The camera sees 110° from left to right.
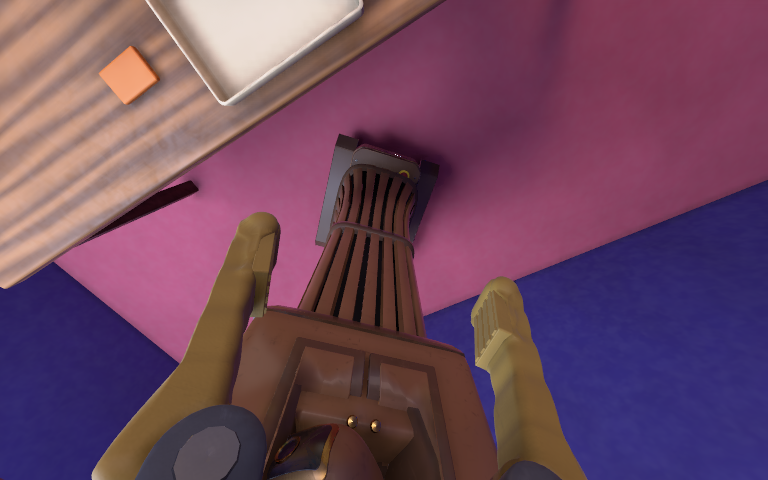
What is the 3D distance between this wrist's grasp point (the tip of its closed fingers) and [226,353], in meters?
0.081

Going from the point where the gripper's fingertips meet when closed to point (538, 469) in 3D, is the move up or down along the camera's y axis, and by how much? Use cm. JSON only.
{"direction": "down", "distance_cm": 3.5}

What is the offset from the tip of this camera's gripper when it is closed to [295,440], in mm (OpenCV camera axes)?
(-78, 164, 106)

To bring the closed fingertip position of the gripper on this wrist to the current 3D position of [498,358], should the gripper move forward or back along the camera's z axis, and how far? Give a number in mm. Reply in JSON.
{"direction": "back", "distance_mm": 33}

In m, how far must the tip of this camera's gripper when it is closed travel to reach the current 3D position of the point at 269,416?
0.228

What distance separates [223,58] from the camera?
0.479 metres

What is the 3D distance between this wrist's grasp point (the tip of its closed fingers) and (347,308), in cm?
34.4

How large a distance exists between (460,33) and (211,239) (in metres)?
1.544

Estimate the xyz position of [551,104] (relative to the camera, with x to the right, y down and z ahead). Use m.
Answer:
(0.727, -0.588, 1.173)

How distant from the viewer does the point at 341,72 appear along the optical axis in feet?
3.705

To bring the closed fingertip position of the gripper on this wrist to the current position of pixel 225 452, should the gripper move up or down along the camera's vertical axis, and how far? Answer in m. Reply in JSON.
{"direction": "down", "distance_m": 0.021}

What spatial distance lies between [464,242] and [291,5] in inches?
49.14

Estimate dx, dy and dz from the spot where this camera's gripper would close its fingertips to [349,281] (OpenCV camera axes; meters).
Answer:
(-0.067, 0.067, 0.394)

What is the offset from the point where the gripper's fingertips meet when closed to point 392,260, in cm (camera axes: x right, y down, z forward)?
(2.1, 3.5, 52.2)

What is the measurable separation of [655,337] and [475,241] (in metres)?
0.775

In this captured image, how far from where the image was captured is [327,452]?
21.9cm

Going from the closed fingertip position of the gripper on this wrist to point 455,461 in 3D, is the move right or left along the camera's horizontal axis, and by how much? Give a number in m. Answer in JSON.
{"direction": "right", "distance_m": 0.074}

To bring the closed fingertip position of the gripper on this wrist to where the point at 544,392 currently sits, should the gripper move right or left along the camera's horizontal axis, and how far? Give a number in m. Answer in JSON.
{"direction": "right", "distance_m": 0.049}

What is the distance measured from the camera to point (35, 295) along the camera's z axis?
4.703 ft

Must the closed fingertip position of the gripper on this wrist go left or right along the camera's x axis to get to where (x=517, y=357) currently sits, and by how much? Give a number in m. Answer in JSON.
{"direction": "right", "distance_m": 0.046}
